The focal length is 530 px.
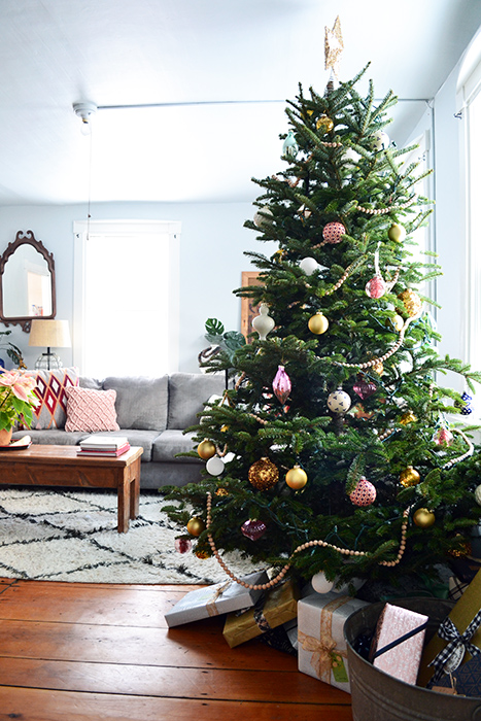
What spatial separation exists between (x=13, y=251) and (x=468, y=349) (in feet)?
17.4

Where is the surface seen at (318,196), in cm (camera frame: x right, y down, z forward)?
(27, -56, 179)

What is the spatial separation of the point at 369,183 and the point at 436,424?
825 millimetres

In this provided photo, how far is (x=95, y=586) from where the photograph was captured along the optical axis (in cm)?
226

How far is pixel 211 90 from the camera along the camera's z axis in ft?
11.2

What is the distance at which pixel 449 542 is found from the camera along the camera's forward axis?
1505 millimetres

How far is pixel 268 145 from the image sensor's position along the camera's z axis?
4379 millimetres

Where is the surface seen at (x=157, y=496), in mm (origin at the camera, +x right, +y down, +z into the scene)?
(-600, 981, 3793)

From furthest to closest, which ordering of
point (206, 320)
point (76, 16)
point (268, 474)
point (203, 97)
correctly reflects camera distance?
point (206, 320)
point (203, 97)
point (76, 16)
point (268, 474)

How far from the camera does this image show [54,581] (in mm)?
2303

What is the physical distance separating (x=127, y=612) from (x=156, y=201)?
4.99m

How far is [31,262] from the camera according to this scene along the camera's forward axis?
20.4 feet

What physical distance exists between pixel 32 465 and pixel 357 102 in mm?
2477

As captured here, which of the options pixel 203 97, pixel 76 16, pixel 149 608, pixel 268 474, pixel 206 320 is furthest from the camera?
pixel 206 320

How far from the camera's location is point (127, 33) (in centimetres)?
280

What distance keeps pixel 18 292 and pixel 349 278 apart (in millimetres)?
5364

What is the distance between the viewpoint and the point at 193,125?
3.96m

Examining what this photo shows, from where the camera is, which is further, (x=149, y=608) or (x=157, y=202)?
(x=157, y=202)

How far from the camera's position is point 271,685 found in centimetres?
157

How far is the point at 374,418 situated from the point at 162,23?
7.56 feet

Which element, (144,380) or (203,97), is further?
(144,380)

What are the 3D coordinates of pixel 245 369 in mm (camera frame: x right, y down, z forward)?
(17, 29, 1764)

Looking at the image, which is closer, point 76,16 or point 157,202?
point 76,16
